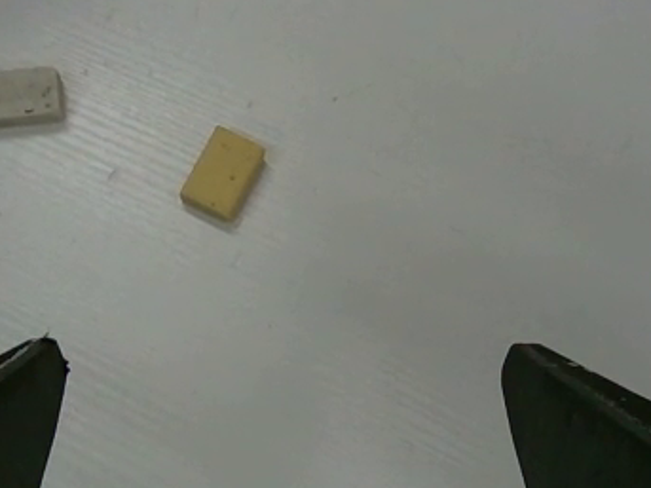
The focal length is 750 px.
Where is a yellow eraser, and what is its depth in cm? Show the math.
Pixel: (228, 169)
Endpoints: (204, 211), (244, 138)
Span in pixels = √((244 - 204)² + (211 - 138)²) = 83 px
Real span ≈ 3.3 cm
Depth = focal length × real span / span in pixels = 750 × 3.3 / 83 = 29.8 cm
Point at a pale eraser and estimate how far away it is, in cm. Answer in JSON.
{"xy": [12, 95], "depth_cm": 29.2}
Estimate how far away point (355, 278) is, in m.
0.299
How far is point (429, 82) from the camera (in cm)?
31.9
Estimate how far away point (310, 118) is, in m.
0.311
